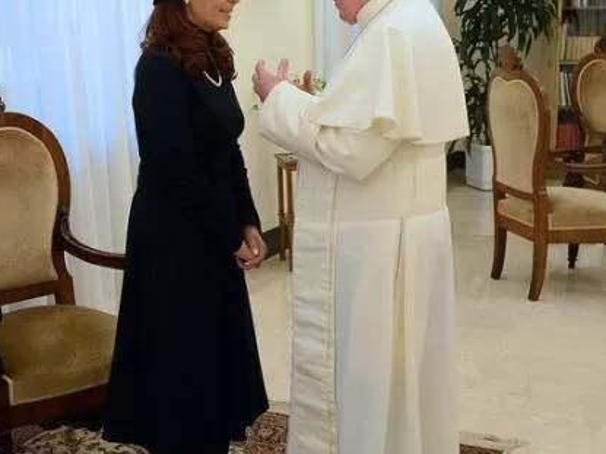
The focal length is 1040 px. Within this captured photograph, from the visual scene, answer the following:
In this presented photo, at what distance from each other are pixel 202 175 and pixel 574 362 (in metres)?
2.36

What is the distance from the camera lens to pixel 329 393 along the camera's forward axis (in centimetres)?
243

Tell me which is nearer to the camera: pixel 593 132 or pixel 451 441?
pixel 451 441

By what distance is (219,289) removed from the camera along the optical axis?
2583 mm

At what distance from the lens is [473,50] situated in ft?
27.8

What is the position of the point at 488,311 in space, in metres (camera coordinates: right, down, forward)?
(0.89, 0.41, 5.03)

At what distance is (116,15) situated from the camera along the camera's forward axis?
4.27 meters

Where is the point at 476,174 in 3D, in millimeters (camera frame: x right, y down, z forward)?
(1370, -411, 8341)

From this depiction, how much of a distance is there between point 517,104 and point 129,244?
119 inches

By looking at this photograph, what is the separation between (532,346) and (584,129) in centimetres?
264

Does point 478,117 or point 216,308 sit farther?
point 478,117

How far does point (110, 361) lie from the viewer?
3030mm

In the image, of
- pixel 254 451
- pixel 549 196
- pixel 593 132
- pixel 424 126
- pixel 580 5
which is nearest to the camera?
pixel 424 126

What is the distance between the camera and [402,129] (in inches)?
88.7

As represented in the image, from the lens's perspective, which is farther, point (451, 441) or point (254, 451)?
point (254, 451)

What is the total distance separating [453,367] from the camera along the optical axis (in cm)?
251

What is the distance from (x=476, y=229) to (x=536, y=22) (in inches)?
89.4

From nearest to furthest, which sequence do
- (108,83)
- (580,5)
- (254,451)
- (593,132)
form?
1. (254,451)
2. (108,83)
3. (593,132)
4. (580,5)

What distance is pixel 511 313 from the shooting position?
501 cm

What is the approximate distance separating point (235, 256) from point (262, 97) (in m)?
0.40

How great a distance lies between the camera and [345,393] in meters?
2.38

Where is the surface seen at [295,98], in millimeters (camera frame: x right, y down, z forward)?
(-17, -287, 2351)

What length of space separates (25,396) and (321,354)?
3.19ft
